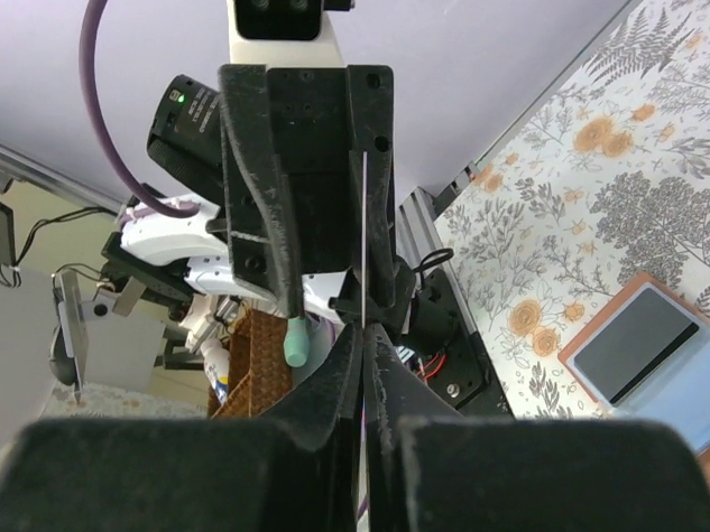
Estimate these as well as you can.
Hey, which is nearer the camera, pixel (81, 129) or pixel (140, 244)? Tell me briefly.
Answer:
Looks like pixel (140, 244).
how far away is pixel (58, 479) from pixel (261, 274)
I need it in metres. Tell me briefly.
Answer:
Straight line: 0.190 metres.
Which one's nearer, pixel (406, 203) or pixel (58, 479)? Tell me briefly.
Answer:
That's pixel (58, 479).
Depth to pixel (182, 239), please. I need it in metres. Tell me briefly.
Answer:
0.466 metres.
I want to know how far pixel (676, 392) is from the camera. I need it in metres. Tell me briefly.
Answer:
It's roughly 0.328 metres from the lens.
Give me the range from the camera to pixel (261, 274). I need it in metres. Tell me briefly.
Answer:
Pixel (261, 274) sits about 0.219 metres away.
